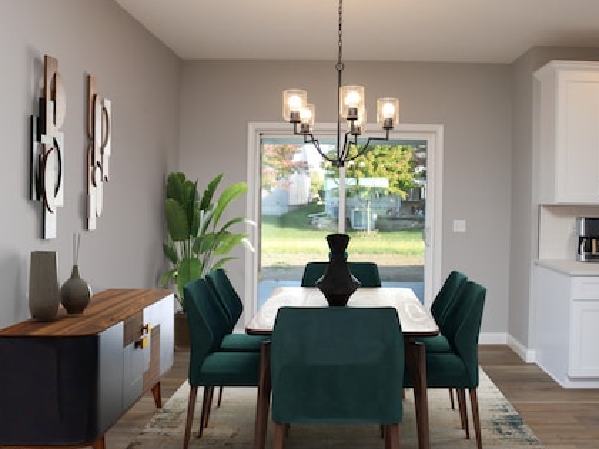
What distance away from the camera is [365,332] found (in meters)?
2.46

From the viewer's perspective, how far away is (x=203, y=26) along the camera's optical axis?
4470 mm

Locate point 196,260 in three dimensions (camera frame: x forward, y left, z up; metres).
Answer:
(4.81, 0.80, -0.27)

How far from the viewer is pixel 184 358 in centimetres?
498

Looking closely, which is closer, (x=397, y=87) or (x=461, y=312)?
(x=461, y=312)

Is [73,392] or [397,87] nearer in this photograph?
[73,392]

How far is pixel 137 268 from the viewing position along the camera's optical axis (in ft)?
14.9

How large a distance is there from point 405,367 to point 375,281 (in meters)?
1.23

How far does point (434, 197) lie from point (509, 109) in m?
1.05

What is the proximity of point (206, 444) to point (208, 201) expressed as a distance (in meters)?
2.24

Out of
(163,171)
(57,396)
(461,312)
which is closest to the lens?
(57,396)

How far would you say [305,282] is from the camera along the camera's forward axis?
4.22m

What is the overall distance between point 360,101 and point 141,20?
1.99 metres

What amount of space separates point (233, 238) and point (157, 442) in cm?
189

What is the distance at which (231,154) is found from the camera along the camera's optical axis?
219 inches

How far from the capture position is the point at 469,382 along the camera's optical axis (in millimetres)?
2945

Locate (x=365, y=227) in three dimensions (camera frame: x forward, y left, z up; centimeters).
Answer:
(565, -62, -2)

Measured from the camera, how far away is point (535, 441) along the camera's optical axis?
326 centimetres

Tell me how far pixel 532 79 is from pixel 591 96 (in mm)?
542

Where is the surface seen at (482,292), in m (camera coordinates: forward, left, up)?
(2.96, -0.90, -0.34)

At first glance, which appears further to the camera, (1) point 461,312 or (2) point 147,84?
(2) point 147,84

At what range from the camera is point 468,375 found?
9.67 feet

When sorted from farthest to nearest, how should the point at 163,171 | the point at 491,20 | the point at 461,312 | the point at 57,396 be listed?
the point at 163,171
the point at 491,20
the point at 461,312
the point at 57,396
